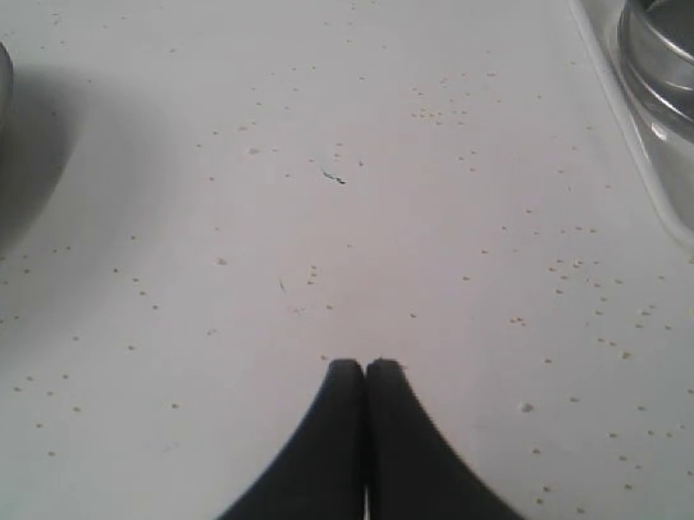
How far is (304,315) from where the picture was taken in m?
0.271

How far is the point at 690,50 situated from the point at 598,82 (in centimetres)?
7.1

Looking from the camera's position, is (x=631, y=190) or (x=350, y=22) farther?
(x=350, y=22)

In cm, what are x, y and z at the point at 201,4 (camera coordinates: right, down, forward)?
(-10.1, -17.7, 43.6)

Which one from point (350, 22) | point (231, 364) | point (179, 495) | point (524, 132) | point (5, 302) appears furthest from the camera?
point (350, 22)

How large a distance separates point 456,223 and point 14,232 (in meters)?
0.215

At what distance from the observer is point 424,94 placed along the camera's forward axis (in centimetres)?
35.9

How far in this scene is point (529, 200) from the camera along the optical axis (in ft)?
0.995

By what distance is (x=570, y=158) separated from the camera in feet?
1.047

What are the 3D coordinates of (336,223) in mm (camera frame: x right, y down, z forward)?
(-5, -18, 303)

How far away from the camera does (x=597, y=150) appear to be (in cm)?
32.1

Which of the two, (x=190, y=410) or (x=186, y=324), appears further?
(x=186, y=324)

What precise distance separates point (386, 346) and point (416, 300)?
26 mm

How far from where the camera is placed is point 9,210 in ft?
1.059

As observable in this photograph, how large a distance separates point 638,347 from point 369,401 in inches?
7.43

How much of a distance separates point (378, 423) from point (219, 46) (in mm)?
359

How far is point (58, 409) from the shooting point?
0.827 ft

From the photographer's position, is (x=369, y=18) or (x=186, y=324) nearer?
(x=186, y=324)

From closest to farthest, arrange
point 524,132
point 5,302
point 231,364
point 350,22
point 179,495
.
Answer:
1. point 179,495
2. point 231,364
3. point 5,302
4. point 524,132
5. point 350,22

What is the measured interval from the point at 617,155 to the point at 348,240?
0.145 metres

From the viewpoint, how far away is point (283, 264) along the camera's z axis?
0.289 meters

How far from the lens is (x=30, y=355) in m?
0.269

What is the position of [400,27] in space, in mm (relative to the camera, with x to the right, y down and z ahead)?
(34, -150, 403)
